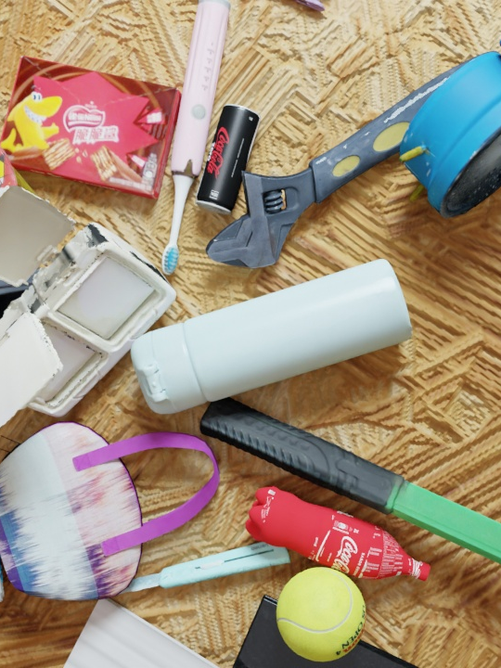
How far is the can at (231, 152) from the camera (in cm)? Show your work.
Edge pixels: (241, 106), (212, 210)
Real size parallel to the image plane ≈ 8.5 cm
Size in pixels = √((241 - 212)² + (210 - 106)²) = 108 px
Focal length ≈ 850 px
Depth = focal length · real size / size in pixels = 850 · 8.5 / 108 = 66.9 cm
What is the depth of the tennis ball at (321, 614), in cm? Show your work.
Edge pixels: (321, 566), (321, 661)
Real size parallel to the image plane ≈ 6.9 cm
Size in pixels = 661 - 566 = 95 px
Depth = focal length · real size / size in pixels = 850 · 6.9 / 95 = 61.7 cm
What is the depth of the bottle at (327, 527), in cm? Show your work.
Edge pixels: (250, 508), (428, 575)
Real size parallel to the image plane ≈ 14.4 cm
Size in pixels = √((428 - 250)² + (575 - 508)²) = 190 px
Depth = focal length · real size / size in pixels = 850 · 14.4 / 190 = 64.4 cm
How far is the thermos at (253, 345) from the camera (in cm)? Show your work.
Edge pixels: (138, 381), (404, 296)
Real size parallel to the image plane ≈ 21.0 cm
Size in pixels = √((404 - 138)² + (381 - 296)²) = 279 px
Depth = focal length · real size / size in pixels = 850 · 21.0 / 279 = 64.0 cm
